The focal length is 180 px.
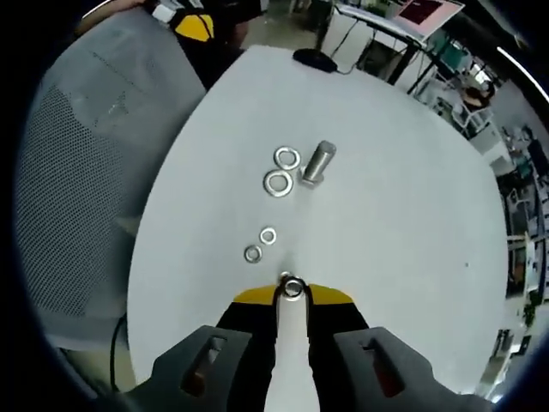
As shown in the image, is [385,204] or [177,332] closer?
[177,332]

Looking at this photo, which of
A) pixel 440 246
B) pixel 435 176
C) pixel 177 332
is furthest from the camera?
pixel 435 176

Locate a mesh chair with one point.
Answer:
(81, 154)

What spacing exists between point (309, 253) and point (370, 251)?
8.3cm

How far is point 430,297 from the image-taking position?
0.203 m

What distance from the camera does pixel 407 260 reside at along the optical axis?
0.217m

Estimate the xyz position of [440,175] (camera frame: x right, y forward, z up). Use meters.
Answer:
(0.343, 0.295, 0.068)

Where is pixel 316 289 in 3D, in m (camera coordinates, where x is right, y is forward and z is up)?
(0.018, 0.101, -0.051)

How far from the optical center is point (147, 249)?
0.551 feet

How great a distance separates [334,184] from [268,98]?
0.615 ft

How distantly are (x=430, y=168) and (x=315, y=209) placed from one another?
291 mm

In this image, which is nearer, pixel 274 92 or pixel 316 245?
pixel 316 245

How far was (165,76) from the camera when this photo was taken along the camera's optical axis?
0.572 feet

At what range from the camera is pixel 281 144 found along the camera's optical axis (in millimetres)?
242

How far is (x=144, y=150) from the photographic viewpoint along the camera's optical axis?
0.649 feet

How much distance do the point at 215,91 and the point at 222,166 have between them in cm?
17.1

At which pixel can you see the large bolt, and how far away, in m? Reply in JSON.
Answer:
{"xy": [316, 163], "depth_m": 0.188}

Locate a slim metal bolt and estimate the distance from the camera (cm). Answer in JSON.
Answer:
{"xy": [293, 287], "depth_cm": 13.0}

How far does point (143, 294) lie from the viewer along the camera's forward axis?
0.149 metres

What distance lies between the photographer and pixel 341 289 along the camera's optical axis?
192 mm
